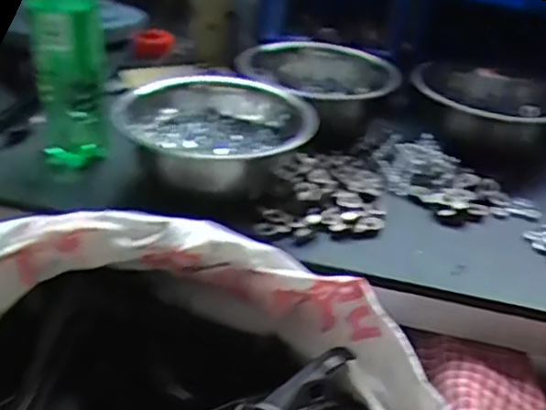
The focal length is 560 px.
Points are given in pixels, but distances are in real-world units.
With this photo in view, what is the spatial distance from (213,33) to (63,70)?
0.381 m

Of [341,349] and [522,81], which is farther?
[522,81]

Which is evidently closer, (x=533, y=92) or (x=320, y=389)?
(x=320, y=389)

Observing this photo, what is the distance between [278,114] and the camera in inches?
24.60

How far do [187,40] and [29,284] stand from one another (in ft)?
1.981

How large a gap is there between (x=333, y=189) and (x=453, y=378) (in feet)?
0.681

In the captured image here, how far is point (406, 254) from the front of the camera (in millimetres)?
515

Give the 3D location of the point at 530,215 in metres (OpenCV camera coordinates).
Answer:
(0.264, 0.011, 0.579)

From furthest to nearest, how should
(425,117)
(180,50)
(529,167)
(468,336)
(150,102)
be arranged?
1. (180,50)
2. (425,117)
3. (529,167)
4. (150,102)
5. (468,336)

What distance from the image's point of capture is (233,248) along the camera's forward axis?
41.9cm

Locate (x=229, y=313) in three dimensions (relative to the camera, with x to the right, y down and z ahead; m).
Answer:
(-0.036, 0.089, 0.463)

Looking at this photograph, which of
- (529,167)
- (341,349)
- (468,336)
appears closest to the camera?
(341,349)

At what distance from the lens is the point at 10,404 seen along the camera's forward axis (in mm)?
396

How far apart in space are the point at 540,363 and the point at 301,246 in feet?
0.720

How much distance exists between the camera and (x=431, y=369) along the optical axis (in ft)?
1.566

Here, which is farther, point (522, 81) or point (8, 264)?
point (522, 81)

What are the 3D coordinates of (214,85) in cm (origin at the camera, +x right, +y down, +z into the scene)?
(-6.4, -13.2, 62.4)

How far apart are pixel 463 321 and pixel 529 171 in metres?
0.235

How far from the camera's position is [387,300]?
1.599 feet

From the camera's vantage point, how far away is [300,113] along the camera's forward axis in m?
0.605

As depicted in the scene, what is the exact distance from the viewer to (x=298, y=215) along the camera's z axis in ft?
1.743

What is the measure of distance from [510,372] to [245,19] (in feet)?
2.275

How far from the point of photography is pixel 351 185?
1.903 ft
